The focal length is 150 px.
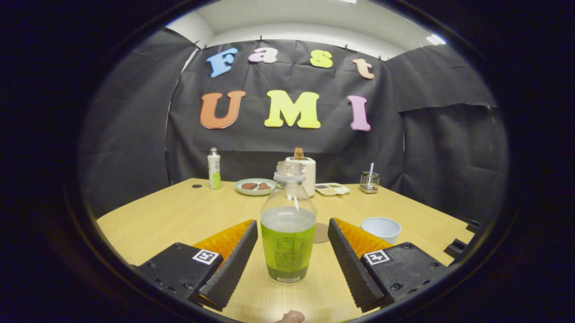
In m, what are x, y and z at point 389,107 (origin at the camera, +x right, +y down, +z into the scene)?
(0.764, -0.506, 0.849)

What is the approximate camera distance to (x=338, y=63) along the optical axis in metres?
0.829

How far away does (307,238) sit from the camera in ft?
0.406

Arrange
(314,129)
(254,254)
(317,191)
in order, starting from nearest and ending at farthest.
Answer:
(254,254) < (317,191) < (314,129)

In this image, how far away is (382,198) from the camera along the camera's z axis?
1.738ft

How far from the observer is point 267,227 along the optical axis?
0.123 meters

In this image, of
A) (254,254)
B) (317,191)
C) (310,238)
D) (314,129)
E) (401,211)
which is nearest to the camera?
(310,238)

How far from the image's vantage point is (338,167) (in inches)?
34.03

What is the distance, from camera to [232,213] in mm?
374

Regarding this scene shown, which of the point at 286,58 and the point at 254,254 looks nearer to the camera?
the point at 254,254

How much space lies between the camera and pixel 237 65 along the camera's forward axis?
0.774 m

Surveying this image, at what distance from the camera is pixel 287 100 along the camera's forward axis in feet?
2.721

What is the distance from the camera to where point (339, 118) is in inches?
33.37

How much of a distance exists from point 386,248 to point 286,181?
11.2 cm

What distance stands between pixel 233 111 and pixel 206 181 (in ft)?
1.683

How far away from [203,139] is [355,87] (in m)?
1.131

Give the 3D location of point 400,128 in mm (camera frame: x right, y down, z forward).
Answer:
(844, -317, 858)

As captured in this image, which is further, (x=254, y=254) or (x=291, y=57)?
(x=291, y=57)

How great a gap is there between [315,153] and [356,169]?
309 millimetres

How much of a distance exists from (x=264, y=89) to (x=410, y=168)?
121.8 cm

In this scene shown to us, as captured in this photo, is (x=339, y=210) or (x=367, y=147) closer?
(x=339, y=210)

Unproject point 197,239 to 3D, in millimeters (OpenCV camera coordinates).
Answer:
(-198, 183, 214)

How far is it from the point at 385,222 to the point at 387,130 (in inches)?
37.66
